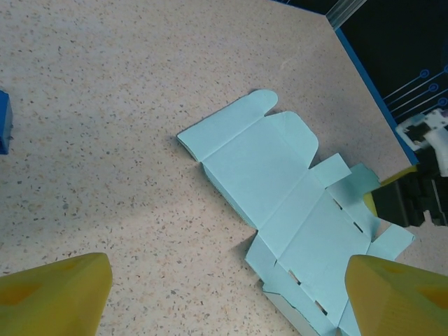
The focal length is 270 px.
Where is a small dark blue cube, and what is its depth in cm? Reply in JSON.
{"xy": [5, 105], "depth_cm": 20.6}
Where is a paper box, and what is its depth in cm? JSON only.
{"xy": [310, 216], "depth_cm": 36.5}
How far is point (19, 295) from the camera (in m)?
0.07
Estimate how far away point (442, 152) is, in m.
0.30
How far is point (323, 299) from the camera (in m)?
0.32
